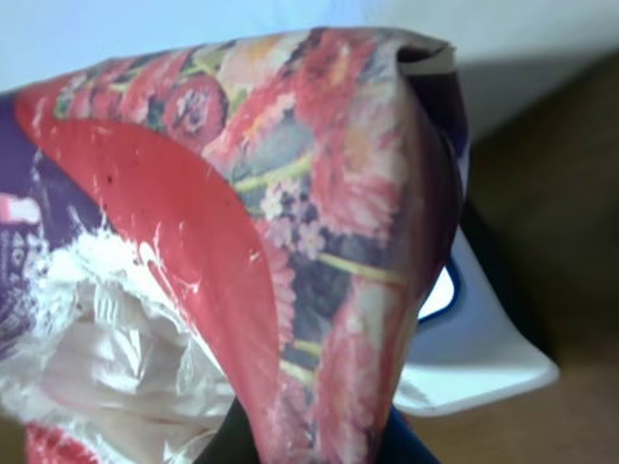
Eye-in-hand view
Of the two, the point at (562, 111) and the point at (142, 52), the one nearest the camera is the point at (142, 52).
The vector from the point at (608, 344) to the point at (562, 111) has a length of 14 cm.
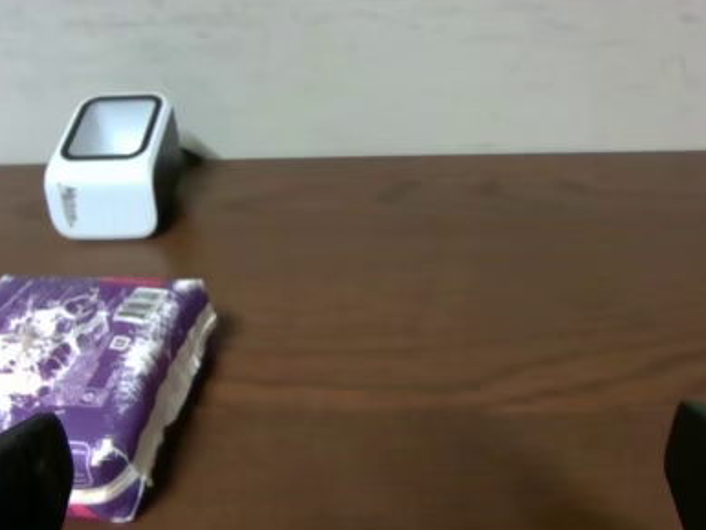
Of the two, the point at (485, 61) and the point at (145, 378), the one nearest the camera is the point at (145, 378).
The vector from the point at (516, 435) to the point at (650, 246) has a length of 22 cm.
